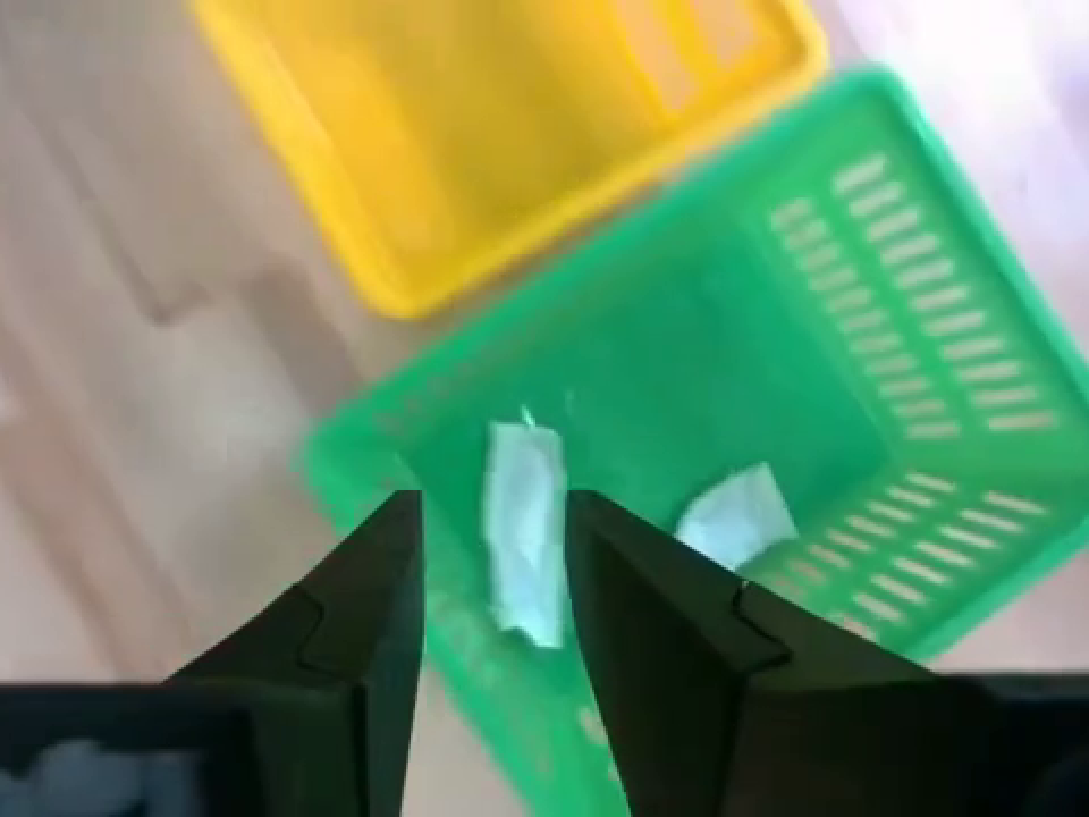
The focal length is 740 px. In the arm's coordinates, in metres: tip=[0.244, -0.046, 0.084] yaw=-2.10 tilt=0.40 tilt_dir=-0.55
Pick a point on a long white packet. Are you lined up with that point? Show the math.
Long white packet: pixel (522, 545)
Going straight down, the gripper lands at: (477, 486)
Offset right in the image: about 0.013 m
Offset up in the image: about -0.016 m
Image right, in the arm's axes = (cos(yaw), sin(yaw)) = (cos(-2.10), sin(-2.10)) = (-0.505, -0.863)
Image up, in the arm's axes = (-sin(yaw), cos(yaw)) = (0.863, -0.505)
Move = offset right * image right + offset up * image up = 0.013 * (-0.505, -0.863) + (-0.016) * (0.863, -0.505) = (-0.020, -0.003) m
New position = tip + move = (0.244, -0.046) + (-0.020, -0.003) = (0.224, -0.049) m
Distance to move = sqrt((-0.020)^2 + (-0.003)^2) = 0.02022 m
Lined up (within 0.02 m)? 0.02022 >= 0.02, so no
